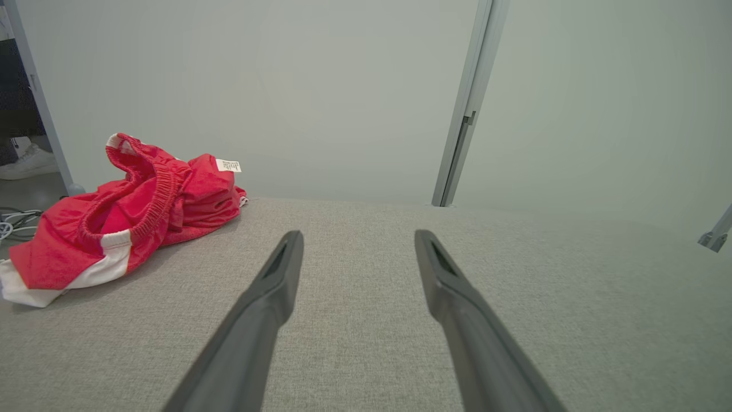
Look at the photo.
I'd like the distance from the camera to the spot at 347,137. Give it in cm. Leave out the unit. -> 70.0
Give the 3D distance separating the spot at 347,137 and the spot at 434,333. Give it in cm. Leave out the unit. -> 56.2
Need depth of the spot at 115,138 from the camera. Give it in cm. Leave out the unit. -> 31.9
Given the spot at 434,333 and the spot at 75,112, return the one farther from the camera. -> spot at 75,112
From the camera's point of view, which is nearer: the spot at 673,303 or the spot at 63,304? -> spot at 63,304
